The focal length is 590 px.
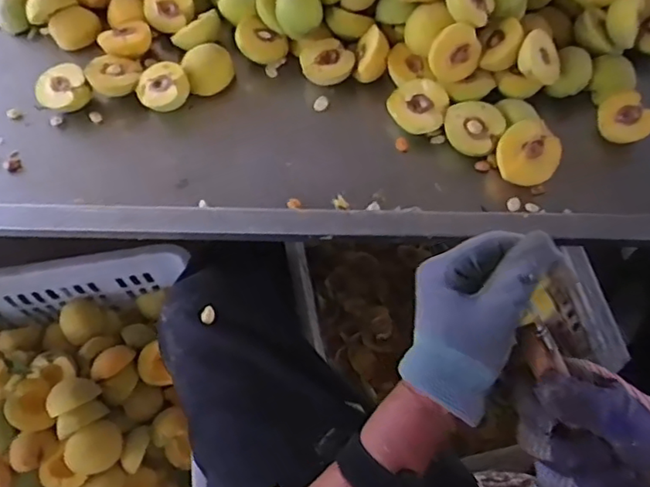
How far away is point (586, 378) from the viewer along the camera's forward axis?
14.21 inches

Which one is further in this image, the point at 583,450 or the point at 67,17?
the point at 67,17

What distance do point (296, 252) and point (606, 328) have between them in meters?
0.40

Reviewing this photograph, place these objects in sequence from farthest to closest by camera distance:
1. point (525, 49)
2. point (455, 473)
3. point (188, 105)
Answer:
point (188, 105) > point (525, 49) > point (455, 473)

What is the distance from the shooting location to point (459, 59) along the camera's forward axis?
2.102 ft

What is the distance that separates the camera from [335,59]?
68.9 centimetres

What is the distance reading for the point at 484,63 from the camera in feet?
2.21

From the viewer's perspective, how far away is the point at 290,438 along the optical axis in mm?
523

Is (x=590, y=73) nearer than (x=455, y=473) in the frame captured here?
No

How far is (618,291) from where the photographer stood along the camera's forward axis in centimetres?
80.7

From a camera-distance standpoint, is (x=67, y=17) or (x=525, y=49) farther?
(x=67, y=17)

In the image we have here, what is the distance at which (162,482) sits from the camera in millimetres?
804

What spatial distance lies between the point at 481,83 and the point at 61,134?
494 mm

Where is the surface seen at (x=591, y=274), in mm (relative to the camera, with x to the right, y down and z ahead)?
(346, 41, 739)

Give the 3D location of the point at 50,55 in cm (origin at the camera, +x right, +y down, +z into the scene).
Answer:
(-33.8, -23.3, 75.5)

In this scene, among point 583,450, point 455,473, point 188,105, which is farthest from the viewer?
point 188,105

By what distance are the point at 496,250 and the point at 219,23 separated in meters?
0.53

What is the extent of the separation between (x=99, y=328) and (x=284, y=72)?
1.433 ft

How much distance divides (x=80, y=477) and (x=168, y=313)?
0.32m

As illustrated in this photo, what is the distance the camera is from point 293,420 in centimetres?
52.9

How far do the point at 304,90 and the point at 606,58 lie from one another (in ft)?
1.23

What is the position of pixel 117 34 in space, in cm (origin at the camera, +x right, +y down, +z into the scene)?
(-24.8, -25.0, 72.6)

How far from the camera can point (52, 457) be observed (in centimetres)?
74.0
